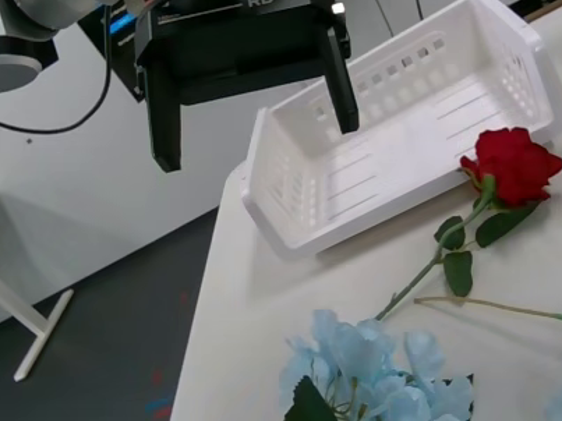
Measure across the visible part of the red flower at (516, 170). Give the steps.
True span ≈ 8.7 cm
Edges: (478, 139), (549, 197)
Span in the image = √((549 − 478)² + (197 − 139)²) = 92 px
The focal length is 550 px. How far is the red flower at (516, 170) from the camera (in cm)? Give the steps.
Distance = focal length × true span ÷ span in the image = 550 × 8.7 ÷ 92 = 52.0 cm
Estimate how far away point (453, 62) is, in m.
0.79
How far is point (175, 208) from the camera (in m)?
2.92
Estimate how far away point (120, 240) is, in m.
3.01
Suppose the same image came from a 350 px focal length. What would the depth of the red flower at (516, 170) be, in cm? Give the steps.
Distance = focal length × true span ÷ span in the image = 350 × 8.7 ÷ 92 = 33.1 cm
